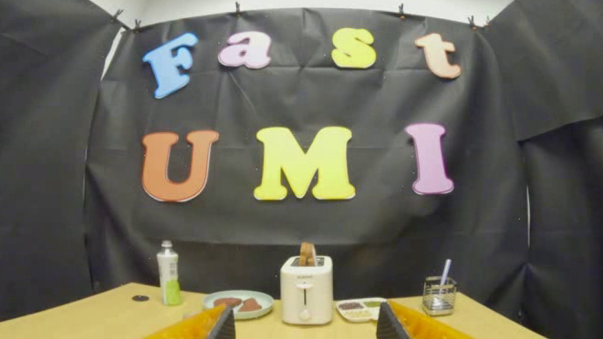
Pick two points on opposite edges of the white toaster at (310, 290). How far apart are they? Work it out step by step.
Real span ≈ 12.3 cm
Endpoints: (280, 290), (332, 290)
Span in pixels = 332 - 280 = 52 px
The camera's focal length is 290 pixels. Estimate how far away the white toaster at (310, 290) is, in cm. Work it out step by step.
Depth = focal length × real span / span in pixels = 290 × 12.3 / 52 = 68.6 cm
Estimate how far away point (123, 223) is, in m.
0.966
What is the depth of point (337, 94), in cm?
104.4
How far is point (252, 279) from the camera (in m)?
0.934
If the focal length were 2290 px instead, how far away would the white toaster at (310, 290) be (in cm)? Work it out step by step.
Depth = focal length × real span / span in pixels = 2290 × 12.3 / 52 = 541.7 cm
